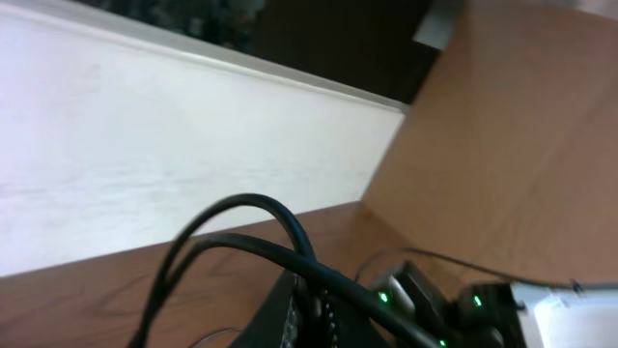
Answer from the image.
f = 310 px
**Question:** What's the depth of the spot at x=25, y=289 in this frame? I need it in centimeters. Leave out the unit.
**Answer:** 44.2

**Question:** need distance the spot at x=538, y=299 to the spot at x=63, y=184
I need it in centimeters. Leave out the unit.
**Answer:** 58.7

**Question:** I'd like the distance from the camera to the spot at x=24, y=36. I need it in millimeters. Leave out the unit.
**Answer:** 322

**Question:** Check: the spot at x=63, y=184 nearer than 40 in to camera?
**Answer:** yes

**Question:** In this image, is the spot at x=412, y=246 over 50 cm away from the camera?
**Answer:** yes

